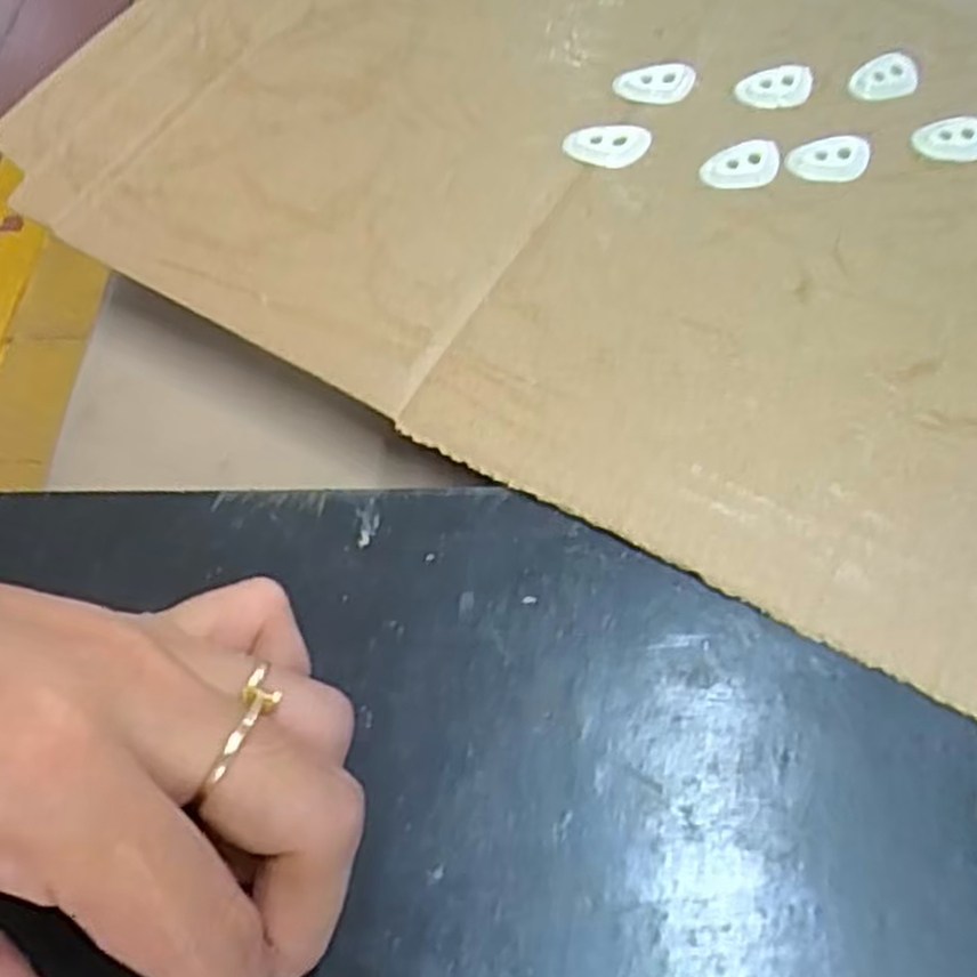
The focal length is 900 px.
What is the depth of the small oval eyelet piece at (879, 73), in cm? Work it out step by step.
Edges: (848, 86), (918, 70)
True span ≈ 2.3 cm
Span in pixels = √((918 - 848)² + (86 - 70)²) = 72 px
Distance from the camera = focal length · true span / span in pixels = 900 · 2.3 / 72 = 28.8 cm
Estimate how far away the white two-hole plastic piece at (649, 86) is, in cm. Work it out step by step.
Edges: (611, 89), (695, 79)
True span ≈ 2.7 cm
Span in pixels = √((695 - 611)² + (89 - 79)²) = 85 px
Distance from the camera = focal length · true span / span in pixels = 900 · 2.7 / 85 = 28.6 cm
